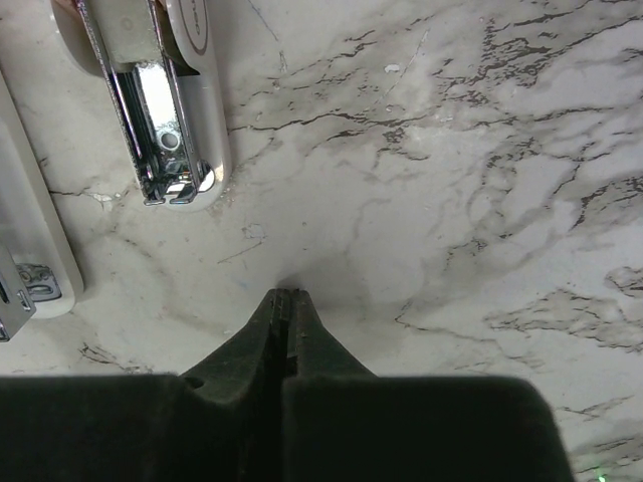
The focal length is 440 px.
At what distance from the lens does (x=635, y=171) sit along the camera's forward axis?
129 millimetres

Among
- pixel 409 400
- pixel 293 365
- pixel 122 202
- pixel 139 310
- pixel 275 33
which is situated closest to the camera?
pixel 409 400

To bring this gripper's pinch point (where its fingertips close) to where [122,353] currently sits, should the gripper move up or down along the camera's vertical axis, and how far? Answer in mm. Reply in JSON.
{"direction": "down", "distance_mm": 24}

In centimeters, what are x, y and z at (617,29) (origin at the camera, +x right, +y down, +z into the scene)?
(7.4, -5.3, 11.1)

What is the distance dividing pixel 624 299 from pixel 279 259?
119mm

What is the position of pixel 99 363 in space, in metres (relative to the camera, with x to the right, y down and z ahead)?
(-0.087, 0.048, 0.168)

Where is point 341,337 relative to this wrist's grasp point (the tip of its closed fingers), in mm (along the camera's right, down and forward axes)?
(17, 16, 12)

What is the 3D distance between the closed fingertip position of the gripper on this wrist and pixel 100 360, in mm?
83

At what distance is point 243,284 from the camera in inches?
5.87

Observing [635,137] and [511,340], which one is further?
[511,340]

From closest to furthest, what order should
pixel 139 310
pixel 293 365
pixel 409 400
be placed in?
pixel 409 400
pixel 293 365
pixel 139 310

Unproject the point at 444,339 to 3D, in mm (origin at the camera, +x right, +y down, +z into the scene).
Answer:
(45, 36, 161)

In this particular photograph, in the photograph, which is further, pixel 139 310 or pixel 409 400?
pixel 139 310

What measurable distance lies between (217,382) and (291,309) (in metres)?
0.05

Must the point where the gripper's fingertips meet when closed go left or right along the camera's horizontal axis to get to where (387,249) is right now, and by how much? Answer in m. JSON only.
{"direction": "right", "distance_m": 0.031}

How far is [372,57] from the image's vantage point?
0.11 m

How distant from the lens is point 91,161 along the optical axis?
127mm

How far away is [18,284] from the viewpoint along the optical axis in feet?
0.41

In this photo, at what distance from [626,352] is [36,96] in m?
0.21

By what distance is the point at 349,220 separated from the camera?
137mm

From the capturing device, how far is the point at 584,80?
11.7 centimetres

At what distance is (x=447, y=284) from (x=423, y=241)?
0.77 inches

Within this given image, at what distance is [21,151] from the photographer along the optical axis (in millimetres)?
119

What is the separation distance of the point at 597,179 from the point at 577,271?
3.3 centimetres

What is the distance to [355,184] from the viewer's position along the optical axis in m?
0.13
